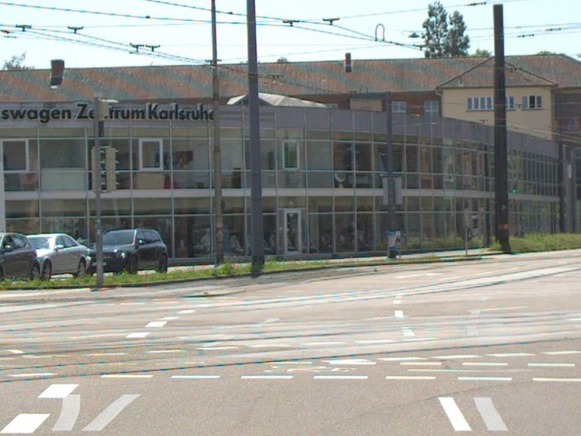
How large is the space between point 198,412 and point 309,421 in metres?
1.10

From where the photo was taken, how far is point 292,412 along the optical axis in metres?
19.7

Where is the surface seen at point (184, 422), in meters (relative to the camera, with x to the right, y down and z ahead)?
(-0.84, 1.60, 19.14)

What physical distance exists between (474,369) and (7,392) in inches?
200

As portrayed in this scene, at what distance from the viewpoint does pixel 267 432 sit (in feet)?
60.0

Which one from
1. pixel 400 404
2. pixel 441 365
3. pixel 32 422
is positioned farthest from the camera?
pixel 441 365

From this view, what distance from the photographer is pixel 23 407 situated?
65.6 feet

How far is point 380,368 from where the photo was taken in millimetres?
24472

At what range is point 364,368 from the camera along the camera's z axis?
2444 centimetres

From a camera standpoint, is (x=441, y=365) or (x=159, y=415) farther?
(x=441, y=365)

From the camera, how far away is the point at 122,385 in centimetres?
2229

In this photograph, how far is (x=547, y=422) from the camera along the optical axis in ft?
62.8

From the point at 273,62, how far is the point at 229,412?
57.4m

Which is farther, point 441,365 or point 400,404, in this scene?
point 441,365

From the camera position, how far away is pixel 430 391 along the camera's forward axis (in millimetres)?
21873

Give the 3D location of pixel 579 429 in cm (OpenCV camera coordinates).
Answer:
(220, 159, 1844)

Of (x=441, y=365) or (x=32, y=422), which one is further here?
(x=441, y=365)

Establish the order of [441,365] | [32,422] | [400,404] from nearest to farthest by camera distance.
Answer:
[32,422] → [400,404] → [441,365]

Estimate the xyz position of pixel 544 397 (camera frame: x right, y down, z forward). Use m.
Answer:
(2.21, 1.55, 21.17)

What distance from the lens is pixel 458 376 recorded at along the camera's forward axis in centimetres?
2349

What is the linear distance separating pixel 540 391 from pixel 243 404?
3.08 meters

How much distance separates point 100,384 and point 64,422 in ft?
11.8

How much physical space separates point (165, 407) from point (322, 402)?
1410 millimetres
